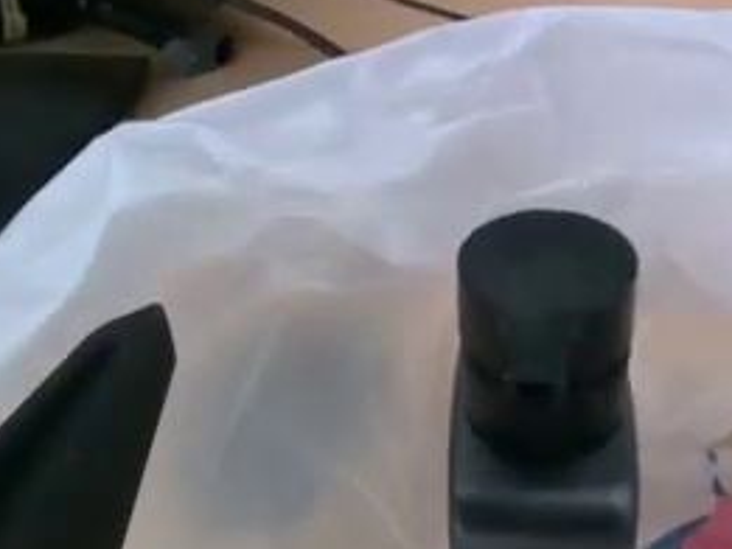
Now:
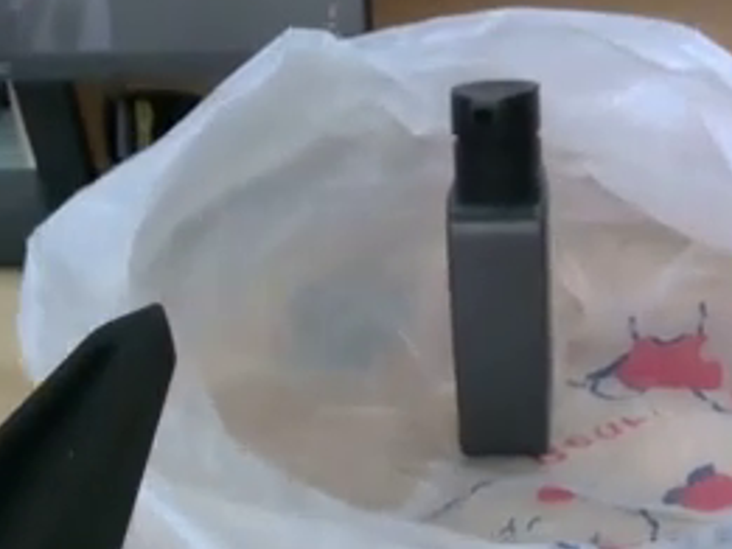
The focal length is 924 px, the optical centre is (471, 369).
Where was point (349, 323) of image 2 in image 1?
[283, 494]
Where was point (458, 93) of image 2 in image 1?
[475, 285]
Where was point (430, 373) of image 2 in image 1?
out of view
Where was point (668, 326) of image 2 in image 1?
out of view
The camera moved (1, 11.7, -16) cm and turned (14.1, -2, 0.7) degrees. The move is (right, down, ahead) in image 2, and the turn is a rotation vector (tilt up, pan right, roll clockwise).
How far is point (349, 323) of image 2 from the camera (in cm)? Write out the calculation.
In image 1: (283, 494)
Lens distortion: small
With the camera's turn undone = (283, 494) rotated by (-14.1, 2, -0.7) degrees = (308, 739)
Disparity in y = 739 - 323 = 416 px
Pixels from centre = 739 - 369 = 370 px
Depth = (focal length × move down - pixels from centre × move ahead) / disparity = (924 × 11.7 - 370 × (-16)) / 416 = (10810.8 - (-5920)) / 416 = 16730.8 / 416 = 40.2 cm
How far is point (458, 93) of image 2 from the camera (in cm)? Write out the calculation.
In image 1: (475, 285)
Lens distortion: small
With the camera's turn undone = (475, 285) rotated by (-14.1, 2, -0.7) degrees = (508, 514)
Disparity in y = 514 - 93 = 421 px
Pixels from centre = 514 - 369 = 145 px
Depth = (focal length × move down - pixels from centre × move ahead) / disparity = (924 × 11.7 - 145 × (-16)) / 421 = (10810.8 - (-2320)) / 421 = 13130.8 / 421 = 31.2 cm
